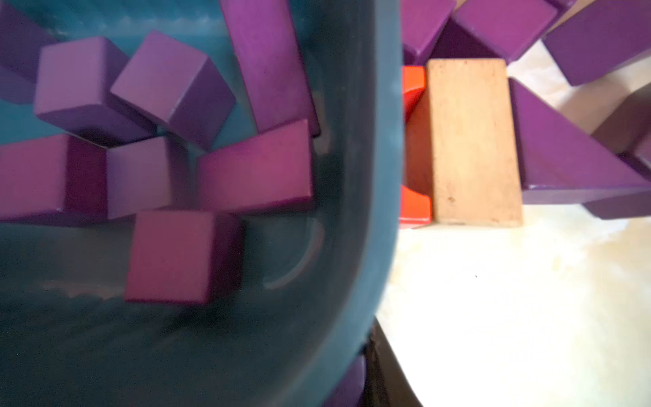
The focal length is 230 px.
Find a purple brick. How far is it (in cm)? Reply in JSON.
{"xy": [258, 21], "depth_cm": 9.8}
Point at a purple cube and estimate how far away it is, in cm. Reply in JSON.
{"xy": [53, 170], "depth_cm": 8.5}
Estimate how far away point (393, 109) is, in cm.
4.3
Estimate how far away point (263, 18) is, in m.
0.098
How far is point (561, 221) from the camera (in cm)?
10.0
